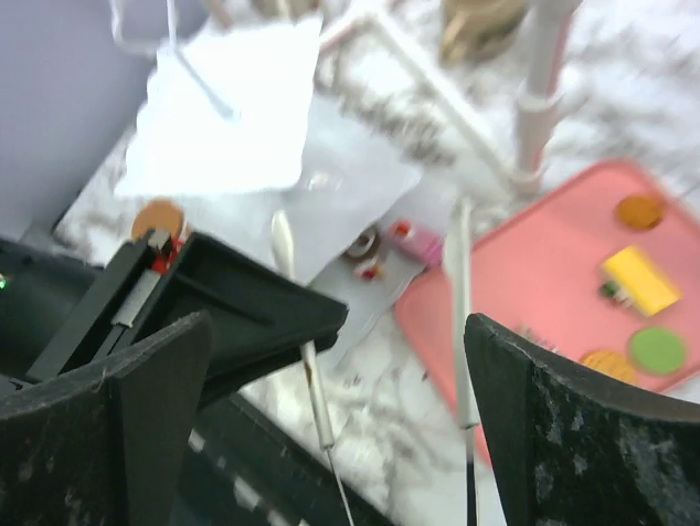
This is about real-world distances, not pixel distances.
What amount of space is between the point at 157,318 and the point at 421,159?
0.440m

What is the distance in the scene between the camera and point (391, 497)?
44.2cm

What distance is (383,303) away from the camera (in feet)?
1.642

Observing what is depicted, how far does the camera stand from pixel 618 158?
47.6 centimetres

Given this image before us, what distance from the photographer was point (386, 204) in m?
0.393

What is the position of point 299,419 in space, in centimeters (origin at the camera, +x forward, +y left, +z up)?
(49.8, 5.8, -18.0)

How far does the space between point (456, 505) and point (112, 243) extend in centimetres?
60.9

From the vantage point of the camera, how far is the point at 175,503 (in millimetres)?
510

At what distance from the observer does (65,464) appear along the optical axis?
7.3cm

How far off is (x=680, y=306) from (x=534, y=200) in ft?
0.578

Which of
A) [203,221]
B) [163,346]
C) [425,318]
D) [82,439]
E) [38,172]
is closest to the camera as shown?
[82,439]

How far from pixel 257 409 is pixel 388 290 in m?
0.211

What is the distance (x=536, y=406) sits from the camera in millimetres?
93

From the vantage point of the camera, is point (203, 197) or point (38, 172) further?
point (38, 172)

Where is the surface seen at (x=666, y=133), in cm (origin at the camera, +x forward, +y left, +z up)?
(46.8, -34.8, 14.3)

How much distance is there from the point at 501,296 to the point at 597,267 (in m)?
0.101

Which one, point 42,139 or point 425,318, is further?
point 42,139

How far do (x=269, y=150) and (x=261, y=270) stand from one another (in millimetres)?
129

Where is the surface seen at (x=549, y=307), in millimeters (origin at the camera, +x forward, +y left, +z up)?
(447, -208, -47)

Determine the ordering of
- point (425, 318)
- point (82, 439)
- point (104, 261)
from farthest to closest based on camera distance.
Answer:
1. point (104, 261)
2. point (425, 318)
3. point (82, 439)

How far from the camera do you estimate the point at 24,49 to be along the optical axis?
2.057 feet

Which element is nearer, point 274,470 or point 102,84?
point 274,470

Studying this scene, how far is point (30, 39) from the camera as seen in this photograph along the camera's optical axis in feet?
2.056
